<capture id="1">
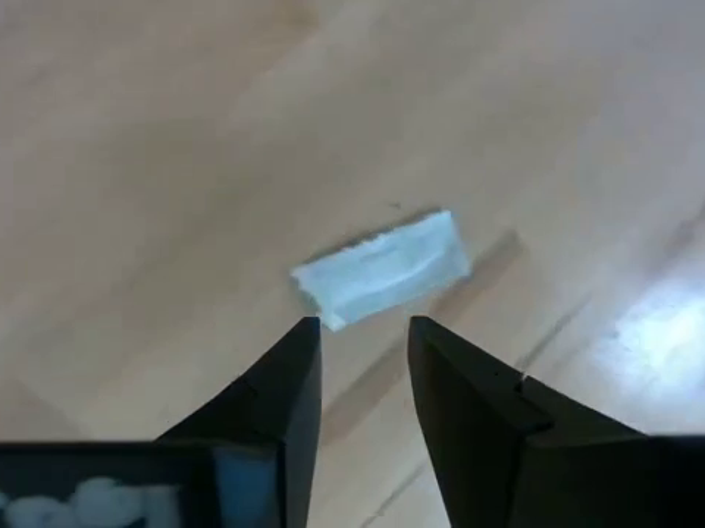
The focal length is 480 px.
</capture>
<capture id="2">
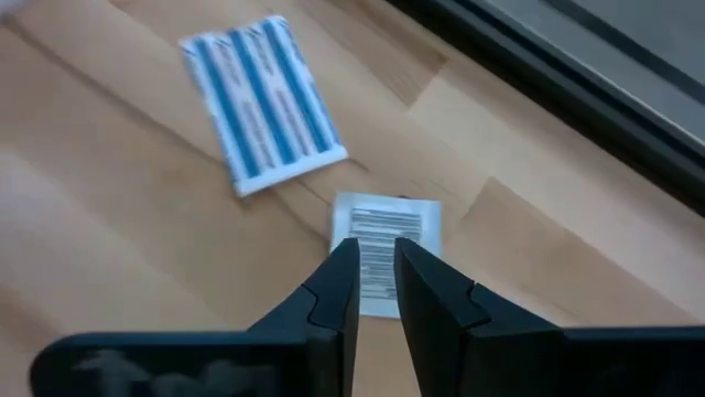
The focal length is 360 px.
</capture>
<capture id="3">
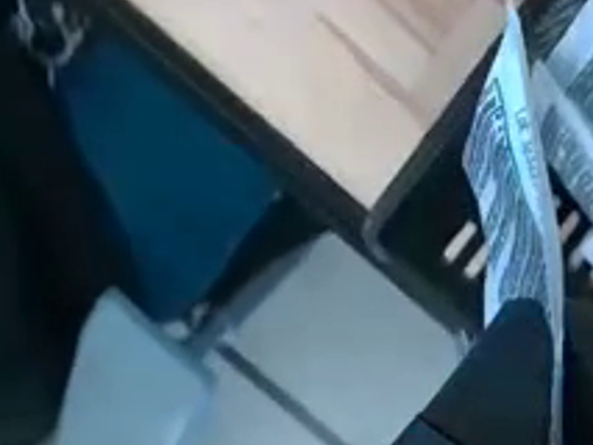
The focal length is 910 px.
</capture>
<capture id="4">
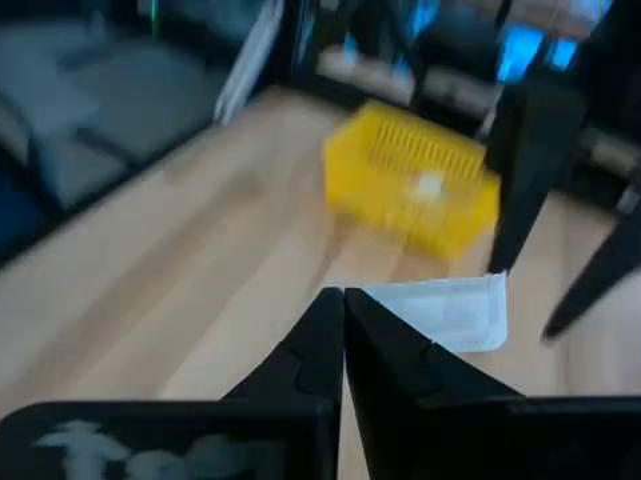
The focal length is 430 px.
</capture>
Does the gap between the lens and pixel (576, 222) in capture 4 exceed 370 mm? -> yes
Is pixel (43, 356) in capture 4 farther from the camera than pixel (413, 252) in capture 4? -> no
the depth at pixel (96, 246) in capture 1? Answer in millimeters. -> around 120 mm
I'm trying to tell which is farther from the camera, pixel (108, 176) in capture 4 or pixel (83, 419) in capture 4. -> pixel (108, 176) in capture 4
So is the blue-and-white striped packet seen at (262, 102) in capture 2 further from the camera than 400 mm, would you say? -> no
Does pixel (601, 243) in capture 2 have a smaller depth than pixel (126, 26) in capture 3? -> yes
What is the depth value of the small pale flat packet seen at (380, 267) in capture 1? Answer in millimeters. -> around 150 mm
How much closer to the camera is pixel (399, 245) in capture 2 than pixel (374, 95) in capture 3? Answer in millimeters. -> 168 mm
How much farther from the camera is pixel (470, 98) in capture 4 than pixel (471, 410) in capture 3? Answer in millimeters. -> 117 mm
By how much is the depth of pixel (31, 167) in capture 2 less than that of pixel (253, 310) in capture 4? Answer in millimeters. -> 133 mm
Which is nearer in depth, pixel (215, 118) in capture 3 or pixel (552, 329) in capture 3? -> pixel (552, 329) in capture 3
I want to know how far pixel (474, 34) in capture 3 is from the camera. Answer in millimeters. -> around 237 mm
